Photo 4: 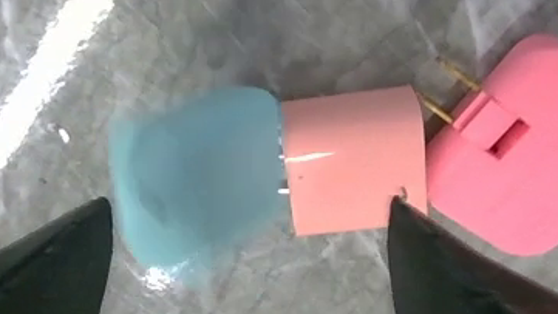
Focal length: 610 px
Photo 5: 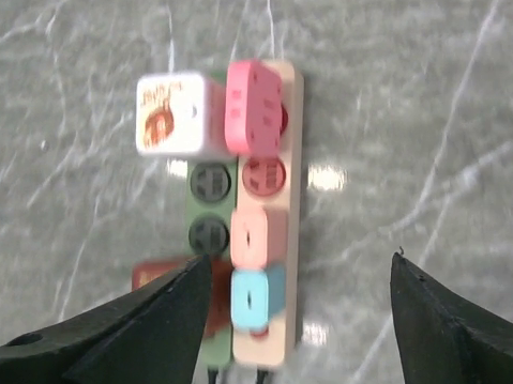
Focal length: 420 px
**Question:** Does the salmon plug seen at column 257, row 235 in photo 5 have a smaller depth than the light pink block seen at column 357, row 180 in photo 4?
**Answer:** No

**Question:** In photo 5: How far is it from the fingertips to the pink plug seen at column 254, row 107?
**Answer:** 17.0 centimetres

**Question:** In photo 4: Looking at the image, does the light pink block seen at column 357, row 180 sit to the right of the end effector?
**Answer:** Yes

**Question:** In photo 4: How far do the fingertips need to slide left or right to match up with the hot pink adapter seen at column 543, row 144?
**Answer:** Right by 9.0 centimetres

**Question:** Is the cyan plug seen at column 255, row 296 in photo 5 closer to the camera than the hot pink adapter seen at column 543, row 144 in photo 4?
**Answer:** No

